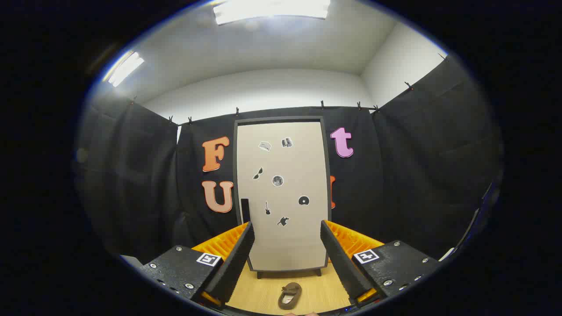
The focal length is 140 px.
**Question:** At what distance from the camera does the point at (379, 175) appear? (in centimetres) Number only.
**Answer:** 103.1

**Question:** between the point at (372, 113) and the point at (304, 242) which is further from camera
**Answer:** point at (372, 113)

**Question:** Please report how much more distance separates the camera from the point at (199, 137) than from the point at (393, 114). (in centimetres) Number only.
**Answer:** 28.8

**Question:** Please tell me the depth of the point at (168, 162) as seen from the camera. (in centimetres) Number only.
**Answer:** 95.5

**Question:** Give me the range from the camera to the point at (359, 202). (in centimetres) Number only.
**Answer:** 101.0

